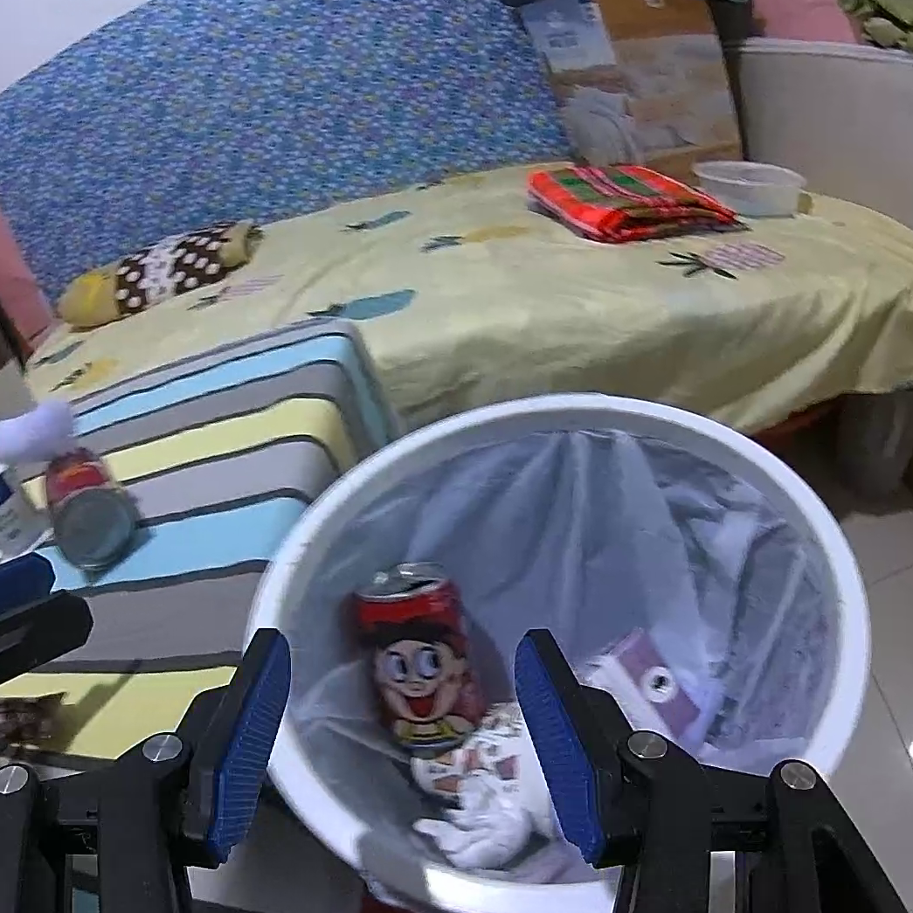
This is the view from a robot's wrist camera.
To fit around the red can located at [408, 607], the fingers should spread 48 mm.
